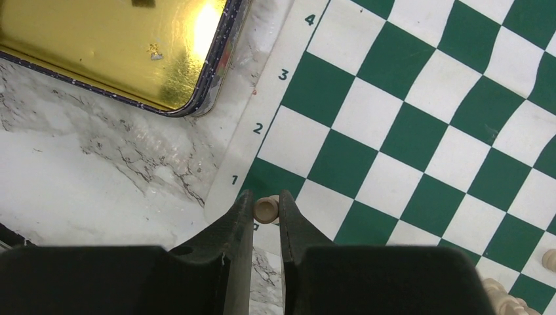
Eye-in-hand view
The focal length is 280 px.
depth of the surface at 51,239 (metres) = 0.184
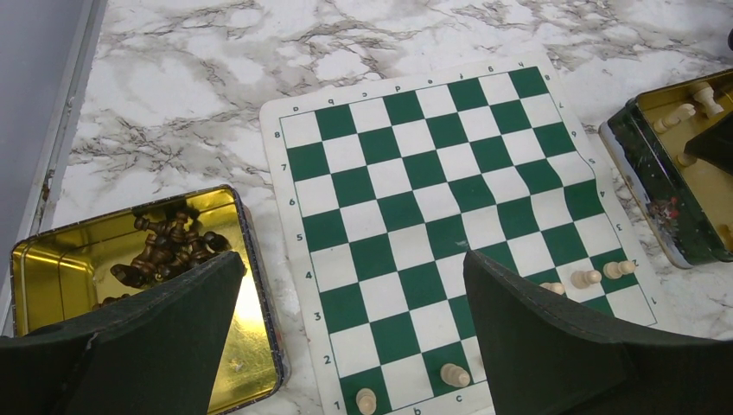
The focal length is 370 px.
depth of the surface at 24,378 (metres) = 0.055
